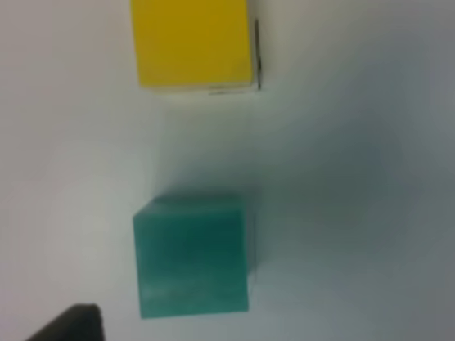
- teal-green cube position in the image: column 192, row 255
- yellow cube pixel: column 192, row 41
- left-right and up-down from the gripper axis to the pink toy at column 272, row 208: Not in the image
